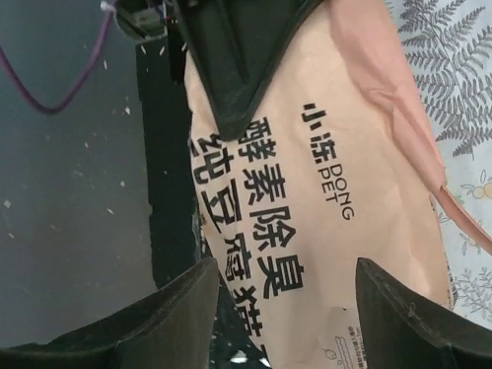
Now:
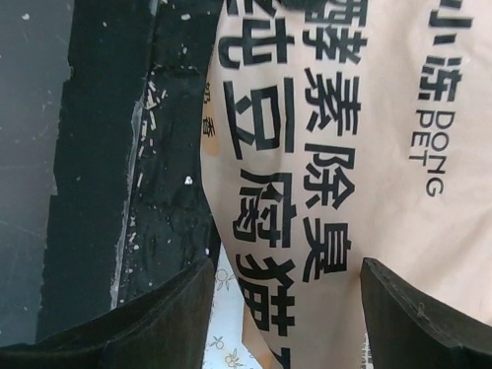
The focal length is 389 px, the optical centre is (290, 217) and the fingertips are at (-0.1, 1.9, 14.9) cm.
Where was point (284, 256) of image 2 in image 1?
[248, 284]
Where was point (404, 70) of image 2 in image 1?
[302, 150]
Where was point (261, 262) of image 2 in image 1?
[239, 291]
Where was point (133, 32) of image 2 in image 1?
[182, 172]
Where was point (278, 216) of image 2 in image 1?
[240, 260]
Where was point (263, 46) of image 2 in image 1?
[219, 166]
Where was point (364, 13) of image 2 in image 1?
[268, 128]
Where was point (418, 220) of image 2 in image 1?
[345, 238]
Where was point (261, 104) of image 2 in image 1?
[224, 198]
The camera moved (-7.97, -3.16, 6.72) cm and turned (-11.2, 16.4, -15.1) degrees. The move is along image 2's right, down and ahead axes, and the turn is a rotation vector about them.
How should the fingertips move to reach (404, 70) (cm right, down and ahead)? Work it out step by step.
Same point in image 1: (302, 150)
Lens distortion: small
Without the rotation = (302, 150) rotated by (11.2, -16.4, 15.1) degrees = (216, 56)
Disparity in x = 216 - 404 = -188 px
Pixels from centre = 216 - 290 = -74 px
Depth = (focal length * move right - pixels from centre * move ahead) / disparity = (389 * (-7.97) - (-74) * 6.72) / (-188) = (-3100.33 - (-497.28)) / (-188) = -2603.05 / (-188) = 13.8 cm
Right of the camera = (x - centre x) * depth / focal length = (404 - 290) * 13.8 / 389 = 4.0 cm
Down from the camera = (y - centre y) * depth / focal length = (70 - 217) * 13.8 / 389 = -5.2 cm
From the fingertips = (right, down, depth) - fingertips = (4.0, -5.2, 13.8) - (-0.1, 1.9, 14.9) = (4.1, -7.1, -1.1) cm
Is that point where the fingertips would close? no
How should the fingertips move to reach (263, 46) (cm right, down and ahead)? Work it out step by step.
Same point in image 1: (219, 166)
Lens distortion: small
Without the rotation = (219, 166) rotated by (11.2, -16.4, 15.1) degrees = (118, 41)
Disparity in x = 118 - 263 = -145 px
Pixels from centre = 118 - 290 = -172 px
Depth = (focal length * move right - pixels from centre * move ahead) / disparity = (389 * (-7.97) - (-172) * 6.72) / (-145) = (-3100.33 - (-1155.84)) / (-145) = -1944.49 / (-145) = 13.4 cm
Right of the camera = (x - centre x) * depth / focal length = (263 - 290) * 13.4 / 389 = -0.9 cm
Down from the camera = (y - centre y) * depth / focal length = (46 - 217) * 13.4 / 389 = -5.9 cm
From the fingertips = (right, down, depth) - fingertips = (-0.9, -5.9, 13.4) - (-0.1, 1.9, 14.9) = (-0.8, -7.8, -1.5) cm
Is that point where the fingertips would close? no
